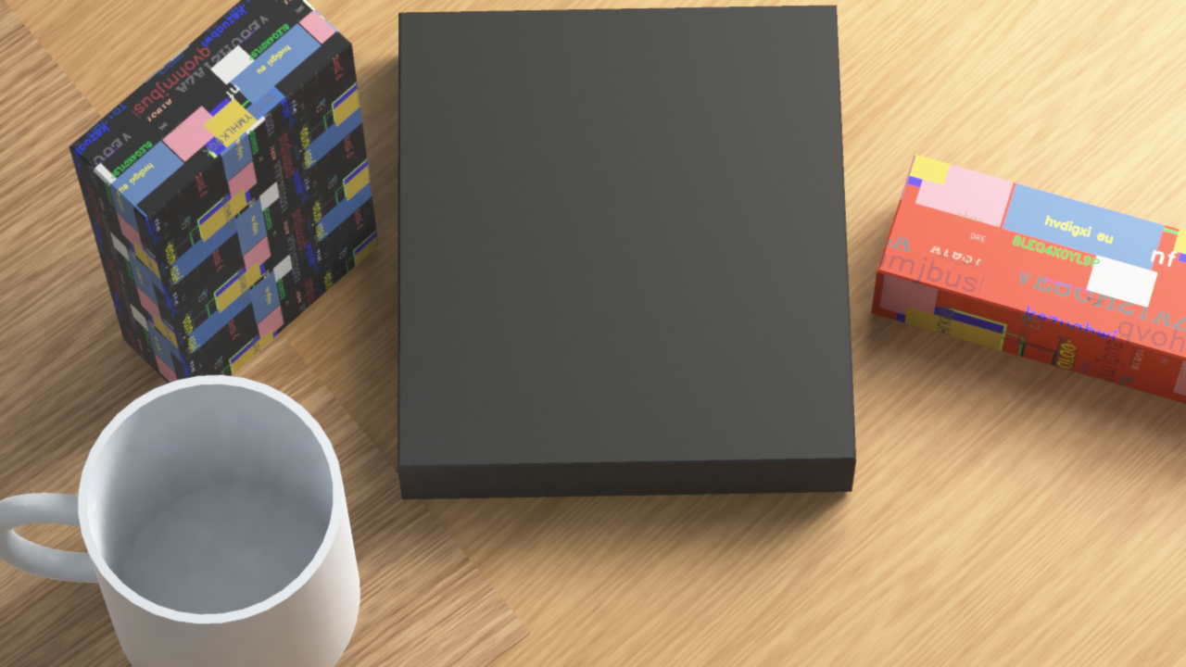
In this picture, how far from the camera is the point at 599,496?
I'd estimate 1.45 m.

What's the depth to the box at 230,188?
Roughly 1.35 m from the viewpoint.

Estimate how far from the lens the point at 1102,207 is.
Somewhere near 1.45 m.

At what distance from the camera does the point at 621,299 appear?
1.44 m.

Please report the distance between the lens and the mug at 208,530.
I'd say 1.44 m.

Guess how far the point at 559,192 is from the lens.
That's 1.46 m.

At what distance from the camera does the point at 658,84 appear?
Roughly 1.47 m from the viewpoint.

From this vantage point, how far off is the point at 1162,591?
Roughly 1.43 m.

